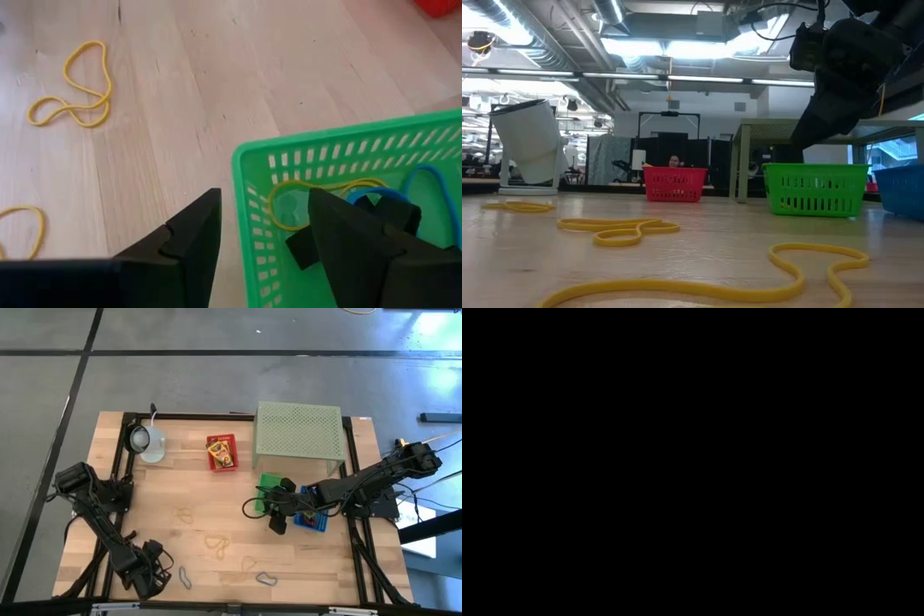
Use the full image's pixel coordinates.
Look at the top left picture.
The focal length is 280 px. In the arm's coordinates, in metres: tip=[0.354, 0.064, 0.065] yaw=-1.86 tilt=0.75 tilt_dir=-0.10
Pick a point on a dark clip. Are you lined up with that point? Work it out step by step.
Dark clip: pixel (389, 215)
Going straight down, the gripper lands at: (278, 224)
Gap right in the image ~ 0.061 m
Gap up in the image ~ 0.001 m
Image right, in the arm's axes = (cos(yaw), sin(yaw)) = (cos(-1.86), sin(-1.86)) = (-0.285, -0.958)
Image up, in the arm's axes = (-sin(yaw), cos(yaw)) = (0.958, -0.285)
Move = gap right * image right + gap up * image up = 0.061 * (-0.285, -0.958) + 0.001 * (0.958, -0.285) = (-0.016, -0.059) m
Goal = tip + move = (0.354, 0.064) + (-0.016, -0.059) = (0.338, 0.005) m
Length of the move = sqrt((-0.016)**2 + (-0.059)**2) = 0.061 m
Lined up (within 0.02 m)? 0.061 >= 0.02, so no
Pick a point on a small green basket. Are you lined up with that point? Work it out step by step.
Small green basket: pixel (252, 164)
Going straight down, the gripper lands at: (278, 224)
Gap right in the image ~ -0.011 m
Gap up in the image ~ 0.027 m
Image right, in the arm's axes = (cos(yaw), sin(yaw)) = (cos(-1.86), sin(-1.86)) = (-0.285, -0.958)
Image up, in the arm's axes = (-sin(yaw), cos(yaw)) = (0.958, -0.285)
Move = gap right * image right + gap up * image up = -0.011 * (-0.285, -0.958) + 0.027 * (0.958, -0.285) = (0.029, 0.003) m
Goal = tip + move = (0.354, 0.064) + (0.029, 0.003) = (0.383, 0.067) m
Length of the move = sqrt(0.029**2 + 0.003**2) = 0.029 m
Lined up (within 0.02 m)? 0.029 >= 0.02, so no
